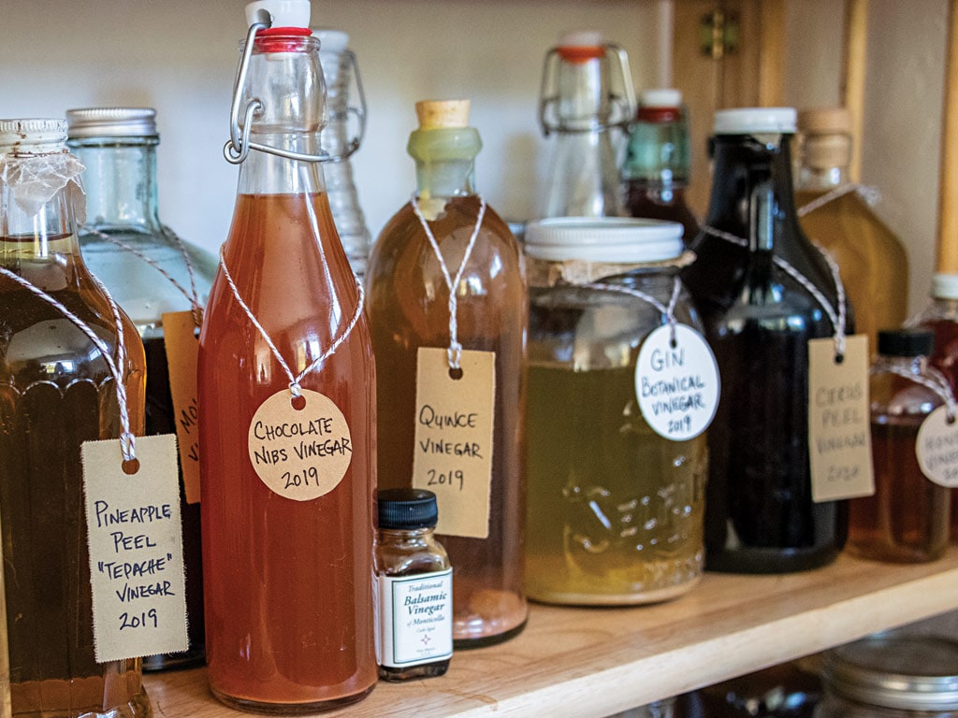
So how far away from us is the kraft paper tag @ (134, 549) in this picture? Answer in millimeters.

Roughly 849 mm

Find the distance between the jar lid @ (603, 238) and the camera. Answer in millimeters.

Roughly 988 mm

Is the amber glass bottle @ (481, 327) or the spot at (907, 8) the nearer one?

The amber glass bottle @ (481, 327)

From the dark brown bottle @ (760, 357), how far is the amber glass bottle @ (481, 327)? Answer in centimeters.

Roughly 20.2 cm

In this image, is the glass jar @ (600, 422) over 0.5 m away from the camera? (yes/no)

Yes

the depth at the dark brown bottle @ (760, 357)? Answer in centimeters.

Roughly 106.1 cm

